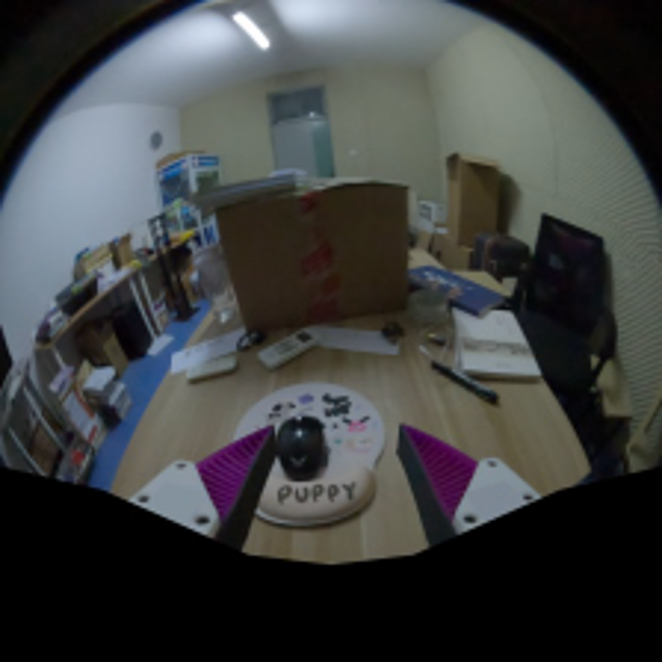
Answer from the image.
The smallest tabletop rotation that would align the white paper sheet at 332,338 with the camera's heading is 65 degrees.
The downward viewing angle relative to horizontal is 33 degrees.
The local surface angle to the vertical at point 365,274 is 0 degrees.
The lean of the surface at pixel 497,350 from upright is 89 degrees.
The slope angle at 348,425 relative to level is 1 degree.
